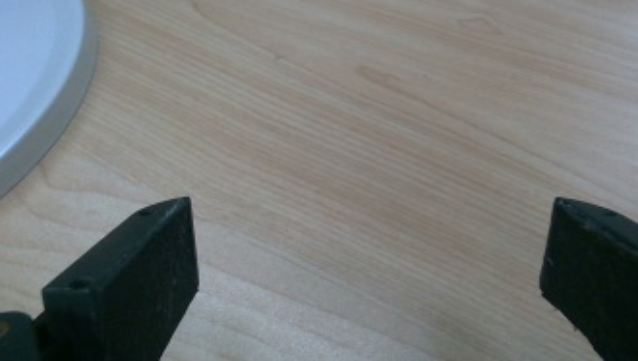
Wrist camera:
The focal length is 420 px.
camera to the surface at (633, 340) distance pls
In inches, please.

about 2.7 in

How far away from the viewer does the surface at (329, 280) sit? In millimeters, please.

about 132 mm

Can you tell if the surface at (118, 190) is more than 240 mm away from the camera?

no

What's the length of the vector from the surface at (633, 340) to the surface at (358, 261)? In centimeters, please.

about 7.8 cm

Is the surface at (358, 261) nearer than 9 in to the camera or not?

yes

